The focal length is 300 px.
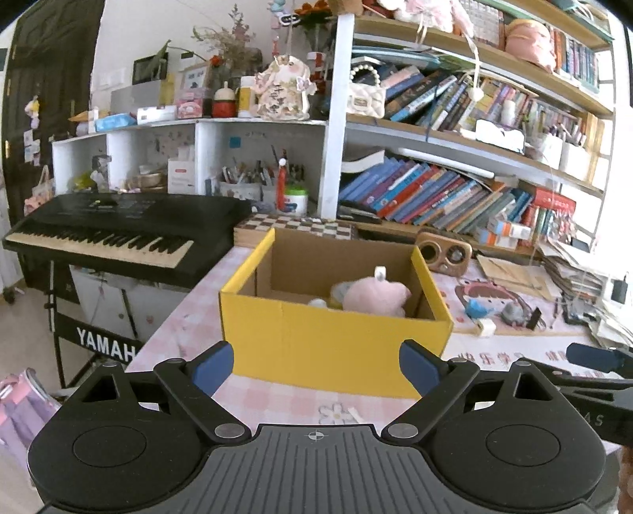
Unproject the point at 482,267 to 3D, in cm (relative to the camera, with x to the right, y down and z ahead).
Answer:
(43.7, -1.5, 69.8)

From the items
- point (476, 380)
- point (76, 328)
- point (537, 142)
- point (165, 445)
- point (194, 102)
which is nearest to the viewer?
point (165, 445)

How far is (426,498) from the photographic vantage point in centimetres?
3.9

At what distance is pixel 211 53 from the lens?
2.707 ft

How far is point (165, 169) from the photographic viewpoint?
0.955 meters

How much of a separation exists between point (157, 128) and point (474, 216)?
1.234 metres

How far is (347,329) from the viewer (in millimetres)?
284

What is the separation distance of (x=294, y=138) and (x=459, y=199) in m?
0.588

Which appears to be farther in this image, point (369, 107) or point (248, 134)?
point (248, 134)

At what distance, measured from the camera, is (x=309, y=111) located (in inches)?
27.19

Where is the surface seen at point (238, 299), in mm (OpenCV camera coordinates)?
(-78, 27, 285)

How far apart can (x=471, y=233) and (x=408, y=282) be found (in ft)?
1.696

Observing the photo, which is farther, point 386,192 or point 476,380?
point 386,192

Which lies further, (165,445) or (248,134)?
(248,134)

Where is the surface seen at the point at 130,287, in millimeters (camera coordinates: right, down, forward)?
(-767, 60, 1036)

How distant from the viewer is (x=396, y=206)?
83.1 centimetres

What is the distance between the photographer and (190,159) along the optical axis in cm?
84.5

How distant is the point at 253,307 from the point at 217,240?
397 mm

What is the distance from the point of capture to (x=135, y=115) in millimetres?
795

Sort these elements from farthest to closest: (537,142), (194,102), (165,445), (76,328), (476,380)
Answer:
(76,328), (194,102), (537,142), (476,380), (165,445)

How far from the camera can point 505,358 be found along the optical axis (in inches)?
15.53

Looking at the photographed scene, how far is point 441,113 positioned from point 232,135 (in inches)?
28.71

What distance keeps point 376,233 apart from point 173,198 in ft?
2.014
